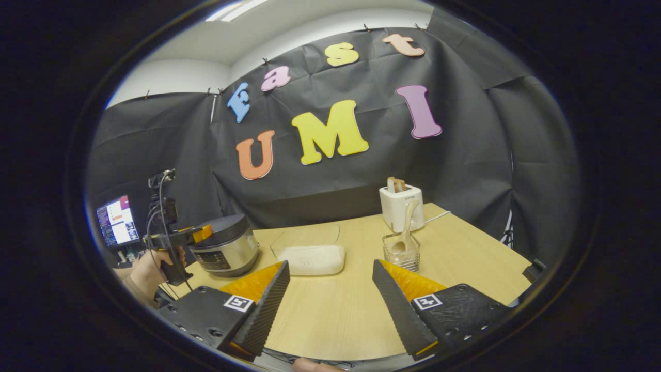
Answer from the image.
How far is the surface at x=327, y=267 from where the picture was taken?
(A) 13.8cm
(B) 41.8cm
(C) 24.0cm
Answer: B
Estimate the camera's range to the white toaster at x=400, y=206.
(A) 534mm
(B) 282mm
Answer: A
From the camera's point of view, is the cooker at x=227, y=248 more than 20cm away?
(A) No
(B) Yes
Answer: B
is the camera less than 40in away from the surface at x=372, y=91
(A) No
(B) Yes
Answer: B
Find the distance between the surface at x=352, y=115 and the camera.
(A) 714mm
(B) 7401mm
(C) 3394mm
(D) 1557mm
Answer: A
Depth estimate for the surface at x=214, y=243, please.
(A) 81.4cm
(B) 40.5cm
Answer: B
